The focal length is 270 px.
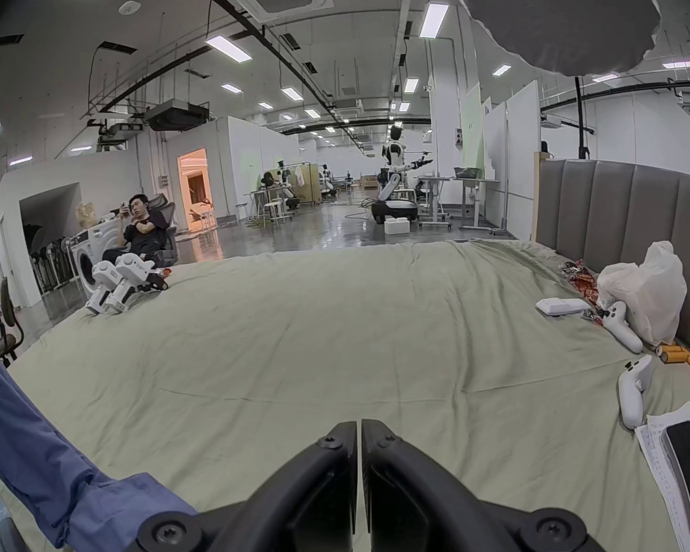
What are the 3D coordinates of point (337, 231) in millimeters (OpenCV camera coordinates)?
(-122, -679, 4060)

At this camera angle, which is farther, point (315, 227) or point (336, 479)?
point (315, 227)

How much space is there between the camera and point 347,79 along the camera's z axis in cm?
606.0

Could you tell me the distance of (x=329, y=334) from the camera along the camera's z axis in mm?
462

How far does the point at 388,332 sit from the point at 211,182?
729.6cm

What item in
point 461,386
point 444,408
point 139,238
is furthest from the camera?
point 139,238

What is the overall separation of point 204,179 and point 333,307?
7336mm

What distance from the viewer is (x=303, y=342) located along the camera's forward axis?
0.445 metres

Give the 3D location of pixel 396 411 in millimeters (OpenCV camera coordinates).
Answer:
(60, 159, 284)

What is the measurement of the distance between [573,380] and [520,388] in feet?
0.312

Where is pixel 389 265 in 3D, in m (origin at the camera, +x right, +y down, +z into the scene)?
(0.132, -0.032, 0.781)

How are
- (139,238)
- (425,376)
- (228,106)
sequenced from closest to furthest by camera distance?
1. (425,376)
2. (139,238)
3. (228,106)

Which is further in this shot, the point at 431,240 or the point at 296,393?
the point at 431,240

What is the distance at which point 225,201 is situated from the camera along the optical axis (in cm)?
635.6

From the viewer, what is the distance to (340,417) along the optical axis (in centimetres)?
28.4

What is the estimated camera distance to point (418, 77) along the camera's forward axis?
210.14 inches

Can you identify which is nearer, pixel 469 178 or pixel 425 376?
pixel 425 376

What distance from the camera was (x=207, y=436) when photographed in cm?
26.0

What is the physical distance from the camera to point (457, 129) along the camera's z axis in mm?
4835

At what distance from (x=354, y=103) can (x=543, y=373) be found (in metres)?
7.712

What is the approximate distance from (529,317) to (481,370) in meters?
0.203

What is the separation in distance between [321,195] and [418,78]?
3.865 meters

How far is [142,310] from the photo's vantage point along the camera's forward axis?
2.205 feet
